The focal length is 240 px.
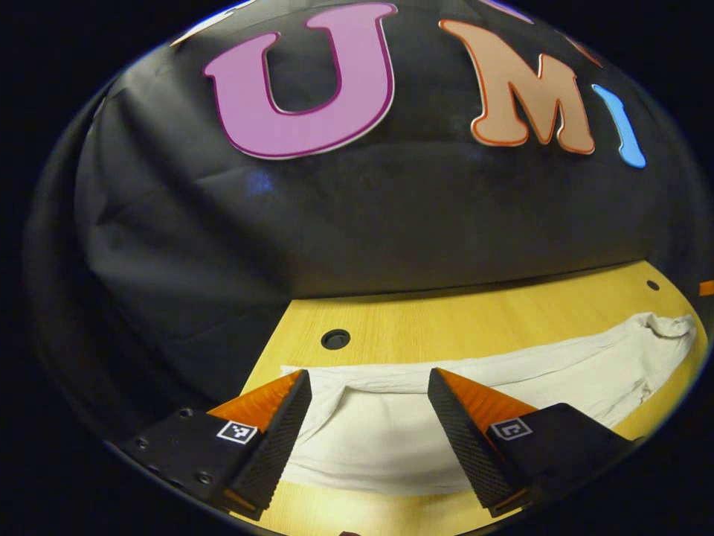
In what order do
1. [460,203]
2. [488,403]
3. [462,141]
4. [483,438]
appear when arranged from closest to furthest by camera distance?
[483,438] < [488,403] < [462,141] < [460,203]

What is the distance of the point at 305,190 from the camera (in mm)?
343

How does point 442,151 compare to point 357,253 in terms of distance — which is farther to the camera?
point 357,253

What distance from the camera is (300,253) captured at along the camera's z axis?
0.427 metres

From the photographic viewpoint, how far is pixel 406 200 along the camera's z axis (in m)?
0.340

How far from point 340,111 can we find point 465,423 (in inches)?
14.53

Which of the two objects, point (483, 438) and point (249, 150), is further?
point (249, 150)

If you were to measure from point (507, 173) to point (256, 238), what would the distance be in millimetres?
444

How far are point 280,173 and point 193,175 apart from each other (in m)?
0.178

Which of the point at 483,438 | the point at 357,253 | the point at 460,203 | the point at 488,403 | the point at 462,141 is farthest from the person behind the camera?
the point at 357,253

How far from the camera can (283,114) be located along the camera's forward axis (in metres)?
0.259

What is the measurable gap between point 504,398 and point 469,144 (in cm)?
33.5

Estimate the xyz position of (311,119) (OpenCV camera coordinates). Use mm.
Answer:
(-66, -231, 264)

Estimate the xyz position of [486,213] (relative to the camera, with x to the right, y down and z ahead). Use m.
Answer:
(0.208, -0.102, 0.334)

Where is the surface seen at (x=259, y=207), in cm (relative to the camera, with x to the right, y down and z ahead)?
(-16.4, -11.6, 36.7)

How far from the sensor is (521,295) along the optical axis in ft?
1.342

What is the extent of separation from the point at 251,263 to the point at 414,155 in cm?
37.2

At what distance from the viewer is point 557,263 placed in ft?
1.210

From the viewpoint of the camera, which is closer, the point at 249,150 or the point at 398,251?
the point at 249,150

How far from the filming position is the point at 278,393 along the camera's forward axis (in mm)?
109

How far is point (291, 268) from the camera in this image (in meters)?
0.451

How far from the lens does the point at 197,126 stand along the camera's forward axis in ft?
0.863

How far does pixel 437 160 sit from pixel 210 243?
1.453 ft
